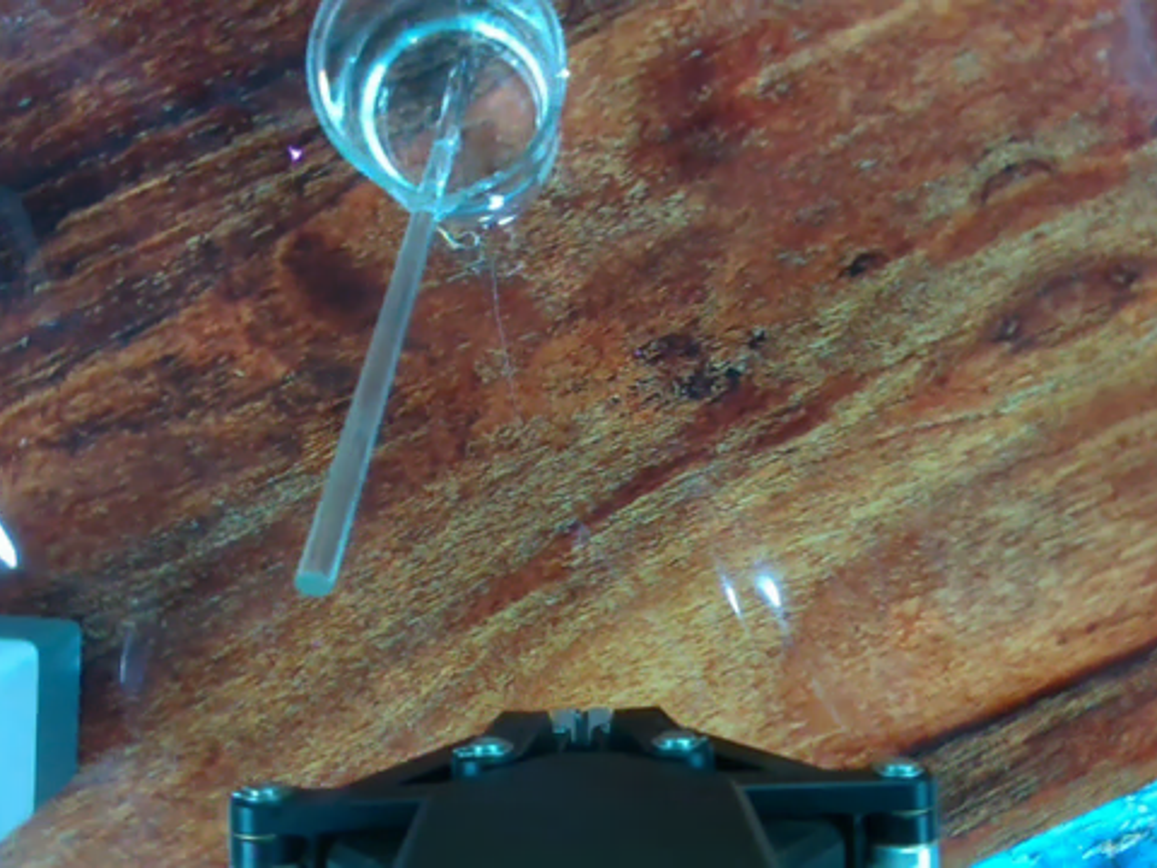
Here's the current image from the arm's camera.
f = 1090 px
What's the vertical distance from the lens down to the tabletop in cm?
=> It's 48.5 cm up.
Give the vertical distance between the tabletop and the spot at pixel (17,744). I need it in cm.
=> It's 6.4 cm up.
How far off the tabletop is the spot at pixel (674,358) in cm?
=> Its height is 0.0 cm.
